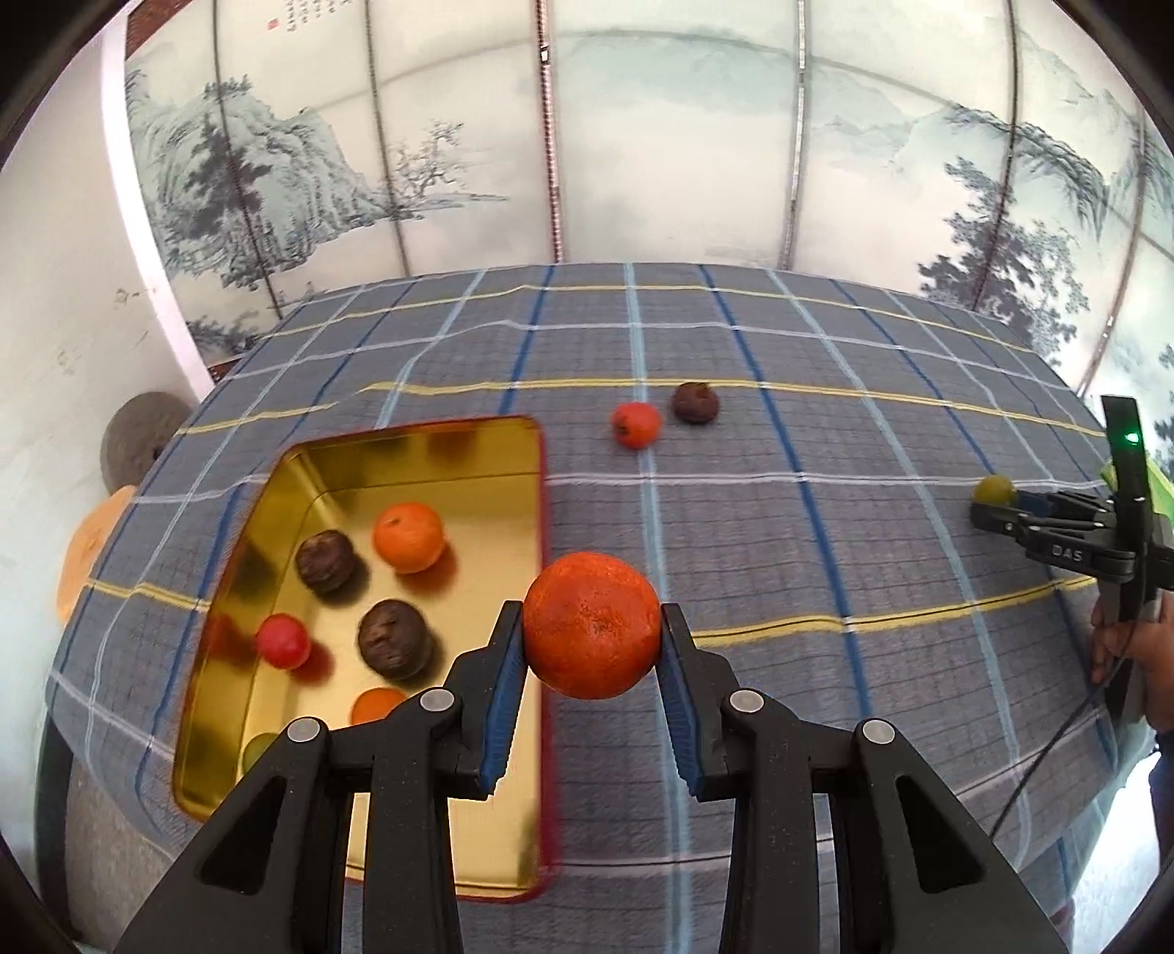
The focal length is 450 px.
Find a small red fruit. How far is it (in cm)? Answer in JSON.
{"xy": [637, 424], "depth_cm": 28.8}
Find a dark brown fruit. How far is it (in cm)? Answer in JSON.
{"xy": [695, 402], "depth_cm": 31.0}
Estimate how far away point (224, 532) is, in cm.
25.8
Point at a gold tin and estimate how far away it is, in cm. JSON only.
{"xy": [412, 459], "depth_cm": 27.2}
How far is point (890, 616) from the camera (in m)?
0.21
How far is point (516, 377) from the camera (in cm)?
37.4
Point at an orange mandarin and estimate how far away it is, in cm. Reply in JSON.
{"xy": [591, 624], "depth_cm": 9.7}
